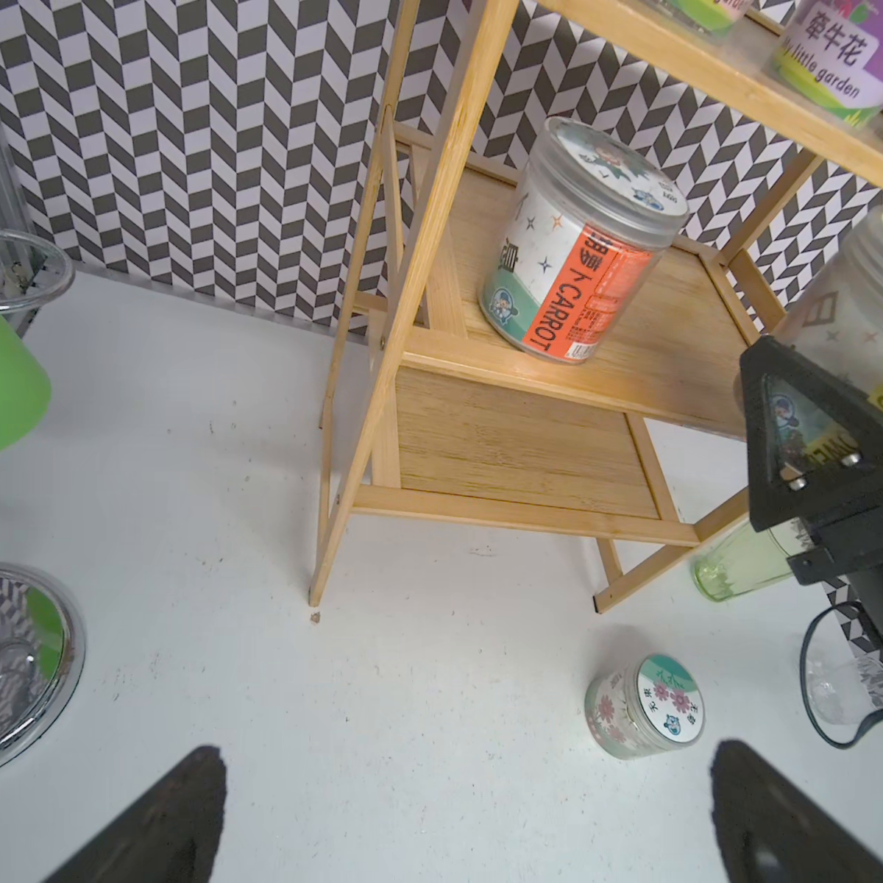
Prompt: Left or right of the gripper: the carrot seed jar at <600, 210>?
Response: right

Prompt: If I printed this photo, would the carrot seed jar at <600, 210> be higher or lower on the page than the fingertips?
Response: higher

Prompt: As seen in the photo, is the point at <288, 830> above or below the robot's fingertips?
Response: below

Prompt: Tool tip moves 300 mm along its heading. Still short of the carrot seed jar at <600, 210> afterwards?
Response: nope

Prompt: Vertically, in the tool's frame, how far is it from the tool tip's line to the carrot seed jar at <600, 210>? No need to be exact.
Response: 87 mm up

